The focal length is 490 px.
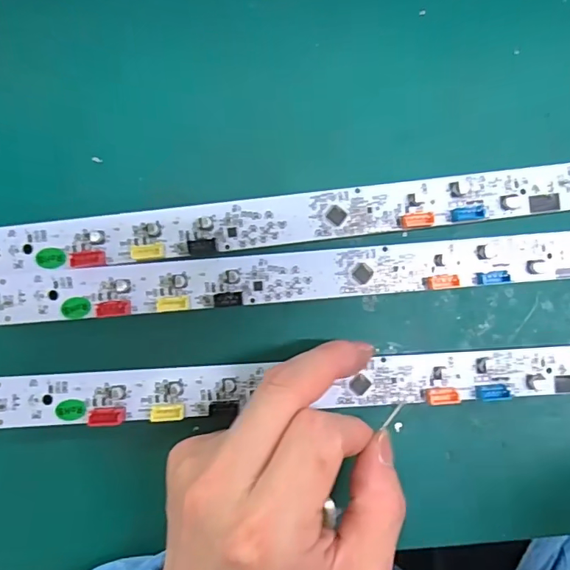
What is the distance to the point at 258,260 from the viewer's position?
0.708 feet

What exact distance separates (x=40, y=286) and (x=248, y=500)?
0.420 ft

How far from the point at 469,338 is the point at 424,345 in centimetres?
2.2

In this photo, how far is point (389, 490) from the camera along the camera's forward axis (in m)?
0.18

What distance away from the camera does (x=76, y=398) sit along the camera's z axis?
8.33 inches

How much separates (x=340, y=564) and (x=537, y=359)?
12.2 centimetres

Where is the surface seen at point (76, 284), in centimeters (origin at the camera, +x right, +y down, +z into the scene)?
(-8.8, 0.0, 21.5)

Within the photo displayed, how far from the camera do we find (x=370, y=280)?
21.5cm

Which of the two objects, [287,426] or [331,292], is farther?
[331,292]

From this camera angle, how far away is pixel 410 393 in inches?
8.31

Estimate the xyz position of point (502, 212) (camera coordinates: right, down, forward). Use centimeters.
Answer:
(9.9, -3.3, 21.7)

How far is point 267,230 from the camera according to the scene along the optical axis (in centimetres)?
21.7

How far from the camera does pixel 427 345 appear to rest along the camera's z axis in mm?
224

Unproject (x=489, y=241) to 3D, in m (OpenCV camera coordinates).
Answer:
(0.092, -0.019, 0.215)

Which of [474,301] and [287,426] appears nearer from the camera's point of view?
[287,426]

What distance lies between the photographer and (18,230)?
21.8 cm

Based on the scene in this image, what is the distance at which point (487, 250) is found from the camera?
0.21 meters

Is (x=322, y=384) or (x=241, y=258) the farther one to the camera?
(x=241, y=258)

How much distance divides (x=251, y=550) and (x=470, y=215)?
16.1 centimetres

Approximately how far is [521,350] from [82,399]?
193mm

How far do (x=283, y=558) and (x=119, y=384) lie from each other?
10.4 centimetres
